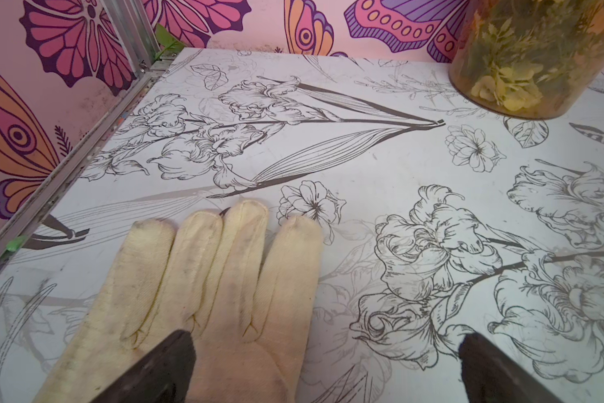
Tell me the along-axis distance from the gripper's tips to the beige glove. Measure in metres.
0.067 m
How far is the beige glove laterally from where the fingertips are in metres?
0.082 m left
